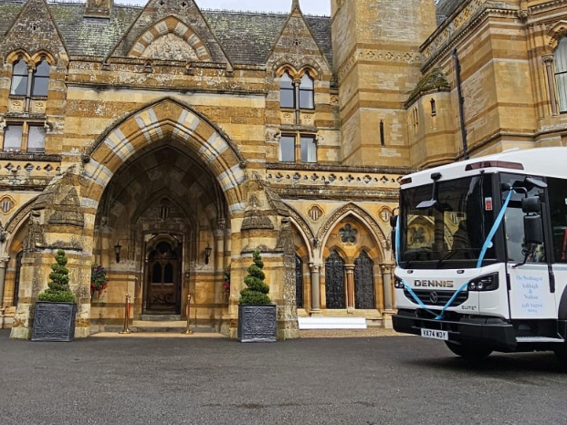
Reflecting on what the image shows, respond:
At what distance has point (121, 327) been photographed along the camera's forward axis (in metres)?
16.8

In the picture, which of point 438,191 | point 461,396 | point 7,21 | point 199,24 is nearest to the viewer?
point 461,396

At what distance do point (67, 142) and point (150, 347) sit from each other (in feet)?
19.8

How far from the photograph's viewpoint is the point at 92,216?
562 inches

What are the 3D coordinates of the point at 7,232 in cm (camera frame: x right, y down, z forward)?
(-856, 57, 1735)

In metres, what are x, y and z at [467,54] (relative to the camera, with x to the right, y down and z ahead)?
(6.36, -5.60, 20.44)

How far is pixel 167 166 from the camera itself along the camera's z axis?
1804 centimetres

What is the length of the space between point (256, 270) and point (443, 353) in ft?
15.3

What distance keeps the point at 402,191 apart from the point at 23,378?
6474 millimetres

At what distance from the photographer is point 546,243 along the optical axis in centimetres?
857

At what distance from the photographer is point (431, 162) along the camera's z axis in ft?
69.7

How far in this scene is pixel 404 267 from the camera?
976 centimetres

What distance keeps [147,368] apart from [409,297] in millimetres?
4249

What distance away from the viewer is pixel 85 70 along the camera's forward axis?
14.9 meters

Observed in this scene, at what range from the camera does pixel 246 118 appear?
15.5 meters

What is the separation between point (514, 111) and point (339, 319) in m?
8.47

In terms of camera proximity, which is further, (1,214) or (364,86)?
(364,86)

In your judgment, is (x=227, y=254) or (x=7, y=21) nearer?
(x=227, y=254)

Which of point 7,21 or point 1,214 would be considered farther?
point 7,21

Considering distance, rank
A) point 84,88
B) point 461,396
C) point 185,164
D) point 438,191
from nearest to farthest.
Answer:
1. point 461,396
2. point 438,191
3. point 84,88
4. point 185,164

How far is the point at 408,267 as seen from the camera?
9664 mm

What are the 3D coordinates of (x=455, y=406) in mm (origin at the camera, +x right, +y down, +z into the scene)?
(1724, 1956, 6259)

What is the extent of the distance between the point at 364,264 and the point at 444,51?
8.98 m
